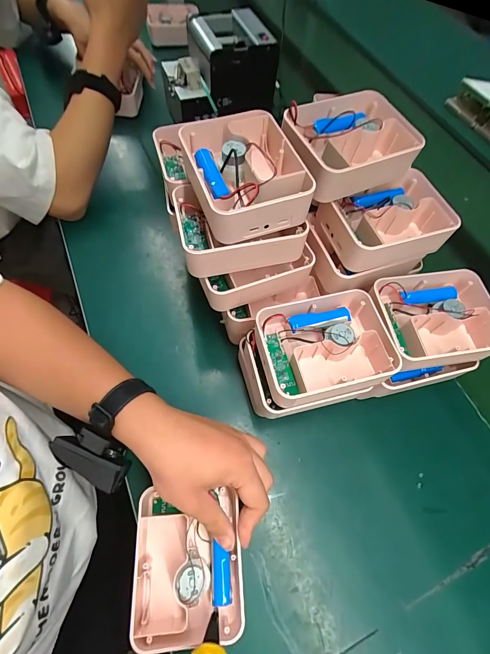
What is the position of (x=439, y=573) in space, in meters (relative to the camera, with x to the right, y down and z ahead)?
(0.207, 0.262, 0.340)

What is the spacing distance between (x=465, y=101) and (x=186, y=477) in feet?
3.232

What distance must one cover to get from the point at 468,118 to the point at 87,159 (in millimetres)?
817

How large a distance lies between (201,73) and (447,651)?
848 mm

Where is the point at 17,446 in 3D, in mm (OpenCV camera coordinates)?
(-224, 117, 317)

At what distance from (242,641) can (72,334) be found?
13.78 inches

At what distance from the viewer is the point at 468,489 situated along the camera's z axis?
0.378m

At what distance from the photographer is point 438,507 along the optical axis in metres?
0.369

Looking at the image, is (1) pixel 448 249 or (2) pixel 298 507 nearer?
(2) pixel 298 507

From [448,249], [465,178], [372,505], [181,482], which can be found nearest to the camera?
[181,482]

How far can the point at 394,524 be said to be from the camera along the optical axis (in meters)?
0.358

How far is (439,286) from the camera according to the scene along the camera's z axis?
1.221ft

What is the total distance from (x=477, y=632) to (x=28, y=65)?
122.1 cm

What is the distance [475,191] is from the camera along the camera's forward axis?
25.44 inches

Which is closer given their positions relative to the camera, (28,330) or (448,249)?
(28,330)

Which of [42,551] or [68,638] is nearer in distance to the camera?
[42,551]

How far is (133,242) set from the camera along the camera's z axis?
1.738 feet

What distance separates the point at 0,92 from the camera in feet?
1.370

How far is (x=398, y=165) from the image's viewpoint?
32.7 centimetres

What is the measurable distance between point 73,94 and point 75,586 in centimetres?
64.0

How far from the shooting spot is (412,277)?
1.178ft

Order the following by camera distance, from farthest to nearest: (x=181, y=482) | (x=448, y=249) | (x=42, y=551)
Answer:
(x=448, y=249)
(x=42, y=551)
(x=181, y=482)

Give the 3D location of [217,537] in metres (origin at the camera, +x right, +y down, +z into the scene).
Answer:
(-0.027, 0.203, 0.310)
